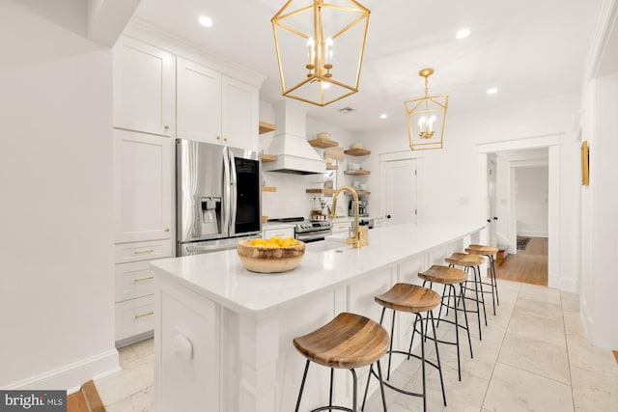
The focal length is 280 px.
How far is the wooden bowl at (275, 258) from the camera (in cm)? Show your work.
Opposite edges: (237, 254), (303, 256)
Real span ≈ 28.2 cm
Apparent span = √((303 − 237)² + (256 − 254)²) = 66 px
Depth = focal length × real span ÷ apparent span = 280 × 28.2 ÷ 66 = 119.6 cm
